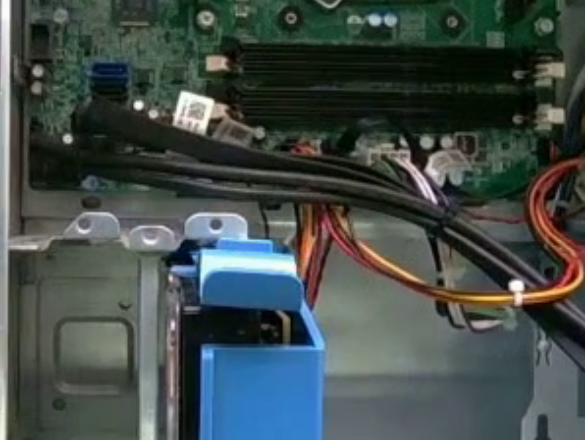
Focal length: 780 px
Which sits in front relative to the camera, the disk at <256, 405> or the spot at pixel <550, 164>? the disk at <256, 405>
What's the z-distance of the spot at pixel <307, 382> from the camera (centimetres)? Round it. 12 cm
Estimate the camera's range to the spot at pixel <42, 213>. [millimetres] 344 mm
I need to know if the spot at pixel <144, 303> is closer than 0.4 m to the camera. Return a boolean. true
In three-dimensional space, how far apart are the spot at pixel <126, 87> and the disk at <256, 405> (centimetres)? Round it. 25 cm
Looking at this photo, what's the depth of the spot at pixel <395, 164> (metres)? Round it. 0.34 m
